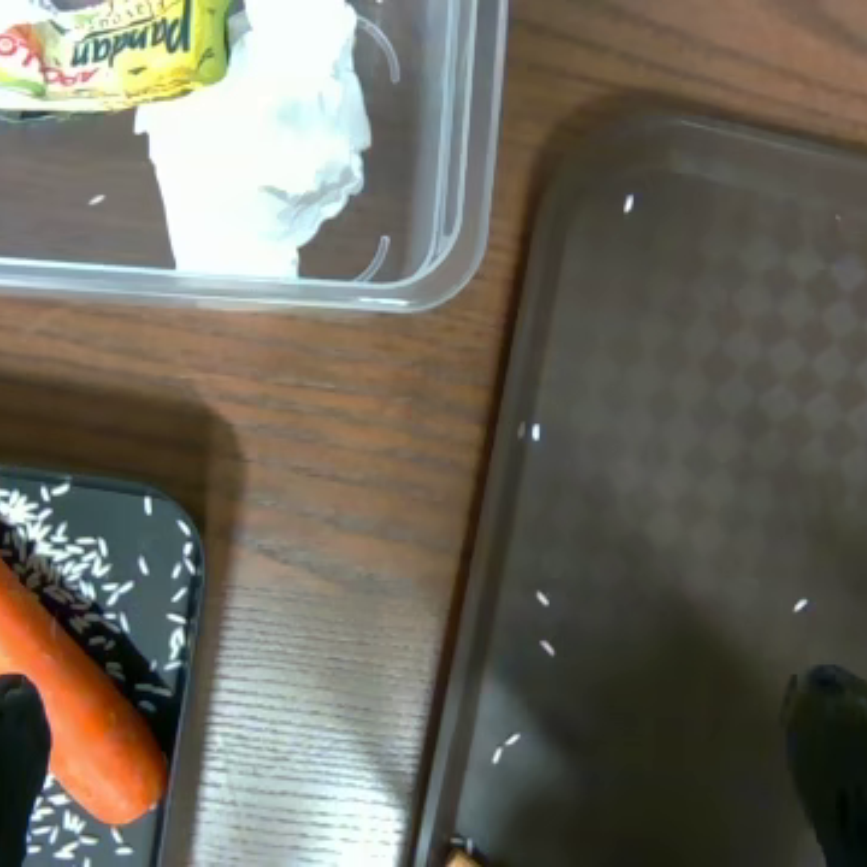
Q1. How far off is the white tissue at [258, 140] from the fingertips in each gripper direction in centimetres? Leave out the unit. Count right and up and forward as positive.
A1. (-5.0, 4.7, 19.1)

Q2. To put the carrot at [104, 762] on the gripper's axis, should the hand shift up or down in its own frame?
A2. down

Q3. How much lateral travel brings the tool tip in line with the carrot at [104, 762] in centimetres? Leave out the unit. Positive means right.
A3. -9.8

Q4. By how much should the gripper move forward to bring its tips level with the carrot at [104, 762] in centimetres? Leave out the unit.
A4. 10.4

